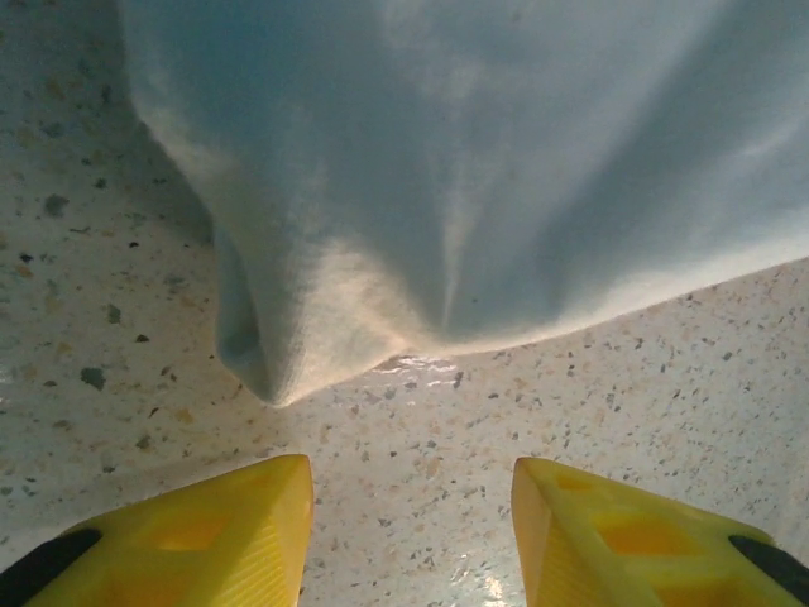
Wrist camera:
Prompt: Compute the distance along the gripper's forward axis from the finger tips to the white cloth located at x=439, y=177. Reply in plain English.
Response: The white cloth: 0.017 meters.

Prompt: pointing line of jaws within 0.02 meters of the white cloth
True or false?
Response: false

